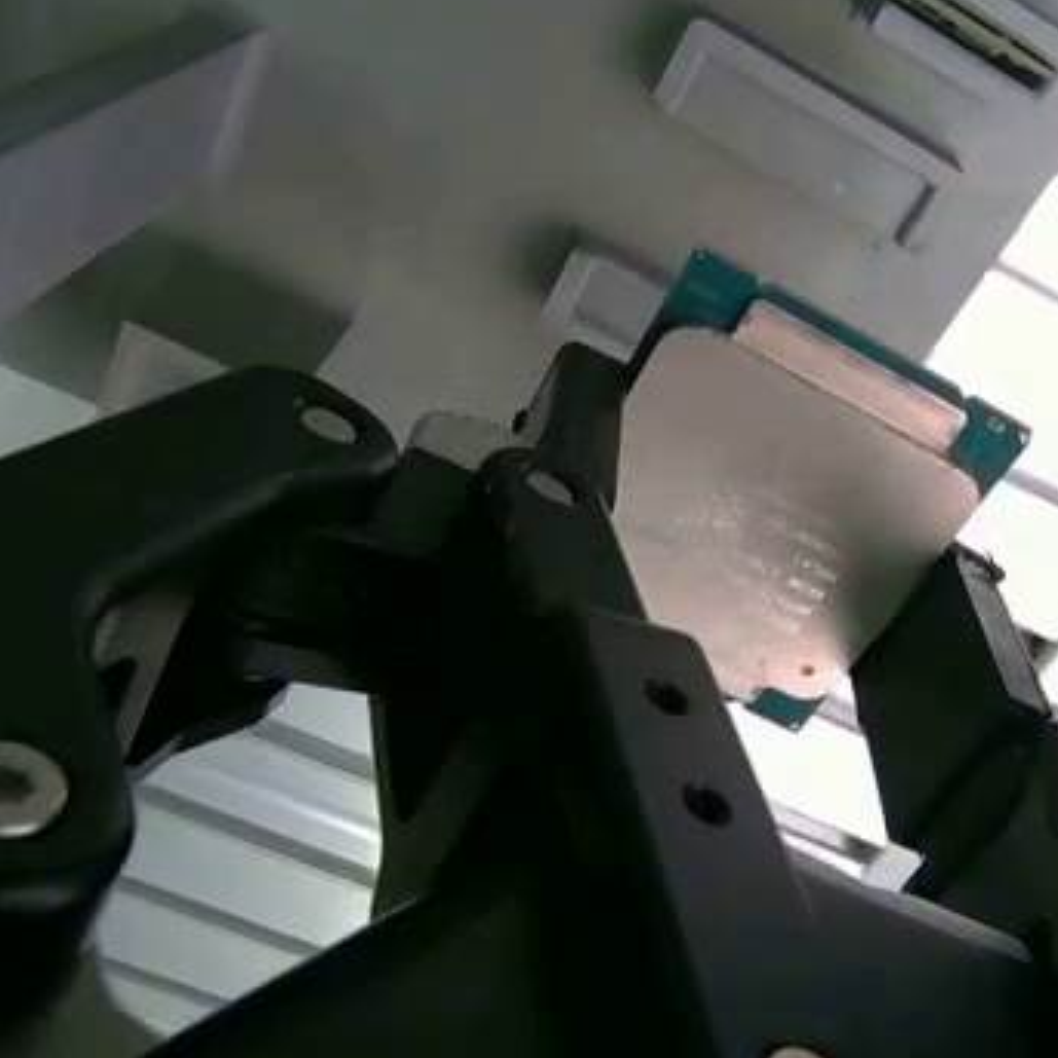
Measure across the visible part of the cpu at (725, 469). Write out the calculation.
Physical size ≈ 4.2 cm
Opposite edges: (621, 406), (917, 585)
Size in the image = √((917 − 621)² + (585 − 406)²) = 346 px
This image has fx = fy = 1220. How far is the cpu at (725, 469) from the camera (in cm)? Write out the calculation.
Distance from the camera = focal length × physical size / size in the image = 1220 × 4.2 / 346 = 14.8 cm
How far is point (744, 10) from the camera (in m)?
0.220
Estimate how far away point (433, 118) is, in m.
0.232
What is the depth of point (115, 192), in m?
0.193
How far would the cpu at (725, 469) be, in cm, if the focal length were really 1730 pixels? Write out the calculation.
Distance from the camera = focal length × physical size / size in the image = 1730 × 4.2 / 346 = 21.0 cm
